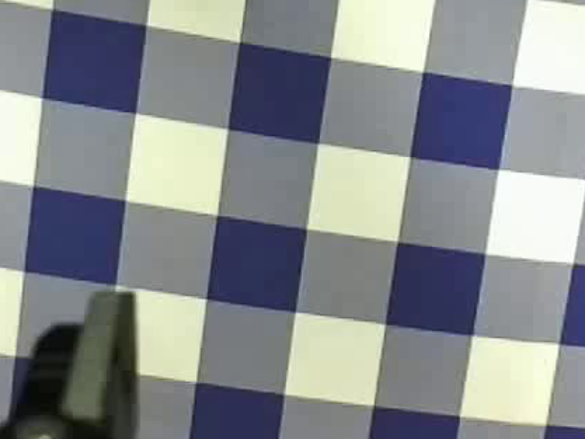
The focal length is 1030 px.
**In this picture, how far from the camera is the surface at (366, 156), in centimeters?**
48.8cm

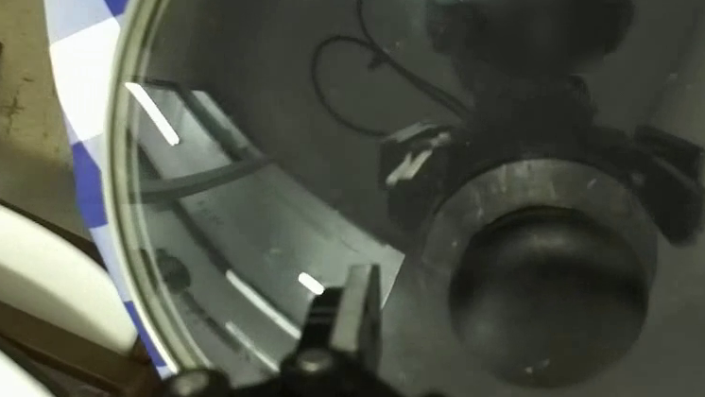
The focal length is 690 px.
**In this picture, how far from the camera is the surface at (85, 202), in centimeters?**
35.4cm

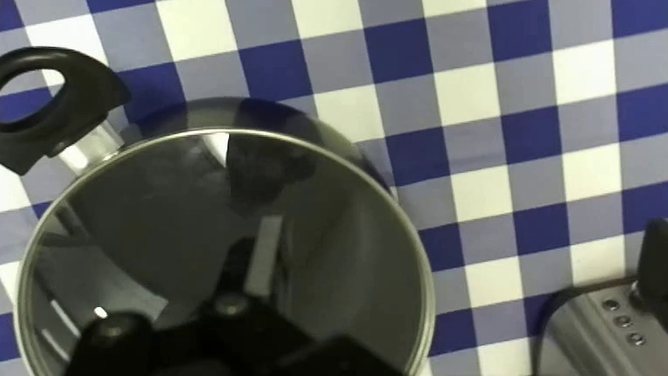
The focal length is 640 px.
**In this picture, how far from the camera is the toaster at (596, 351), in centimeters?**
45.0cm

